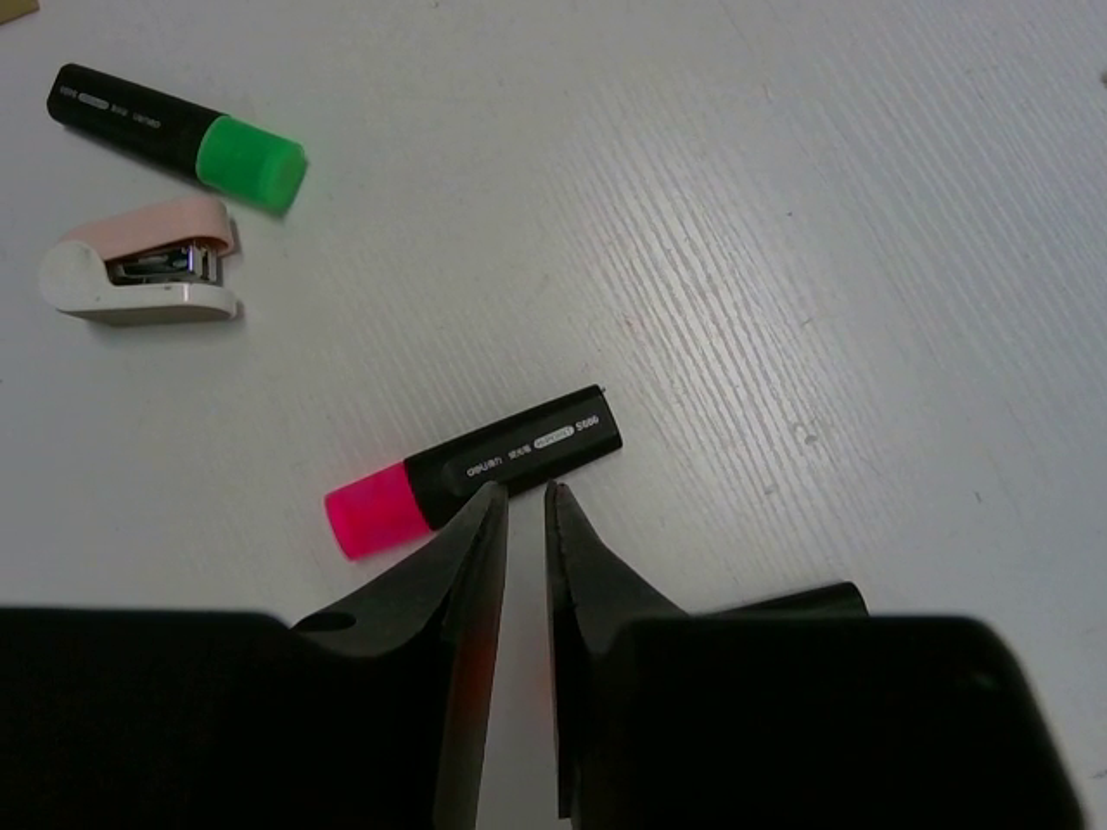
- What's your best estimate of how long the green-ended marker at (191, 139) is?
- About 10.6 centimeters.
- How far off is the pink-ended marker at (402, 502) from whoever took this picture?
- Approximately 23.1 centimeters.
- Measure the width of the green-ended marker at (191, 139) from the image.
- Best guess: 2.7 centimeters.
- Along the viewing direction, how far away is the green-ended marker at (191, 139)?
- The depth is 24.7 centimeters.
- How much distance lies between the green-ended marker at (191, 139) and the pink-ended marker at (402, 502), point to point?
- Best guess: 15.6 centimeters.
